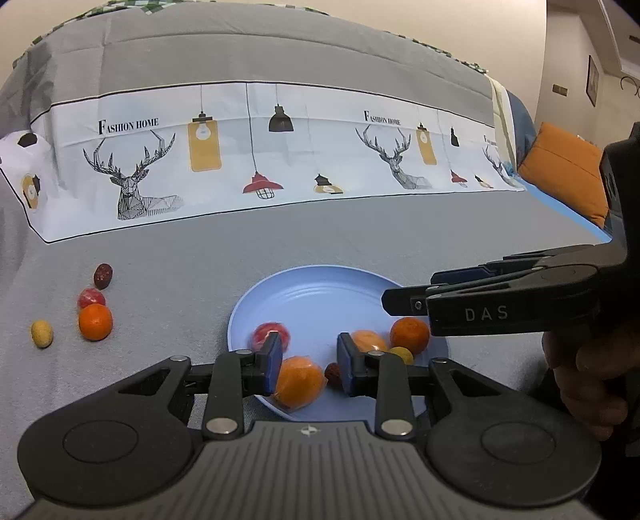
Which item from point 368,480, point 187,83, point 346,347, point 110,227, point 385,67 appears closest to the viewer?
point 368,480

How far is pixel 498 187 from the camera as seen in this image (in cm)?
90.0

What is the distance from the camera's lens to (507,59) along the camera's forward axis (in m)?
1.069

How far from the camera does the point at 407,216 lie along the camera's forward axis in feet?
1.827

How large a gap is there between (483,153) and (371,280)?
980 millimetres

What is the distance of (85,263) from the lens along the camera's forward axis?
12.62 inches

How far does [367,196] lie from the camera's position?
0.617 meters

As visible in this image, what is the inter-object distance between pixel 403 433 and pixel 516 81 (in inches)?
78.29

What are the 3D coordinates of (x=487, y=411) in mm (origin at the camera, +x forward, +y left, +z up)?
(59, -44, -36)

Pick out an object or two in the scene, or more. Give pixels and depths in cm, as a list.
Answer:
- blue plate [320, 295]: 32.3 cm

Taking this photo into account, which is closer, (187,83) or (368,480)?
(368,480)

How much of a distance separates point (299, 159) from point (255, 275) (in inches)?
14.16

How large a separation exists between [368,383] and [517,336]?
30.8 cm

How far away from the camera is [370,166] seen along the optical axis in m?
0.696

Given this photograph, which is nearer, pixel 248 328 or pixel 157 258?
pixel 248 328

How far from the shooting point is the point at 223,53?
0.502m

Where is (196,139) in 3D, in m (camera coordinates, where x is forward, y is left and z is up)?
(0.524, 0.232, 0.256)

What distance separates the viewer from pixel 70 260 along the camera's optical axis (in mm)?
317
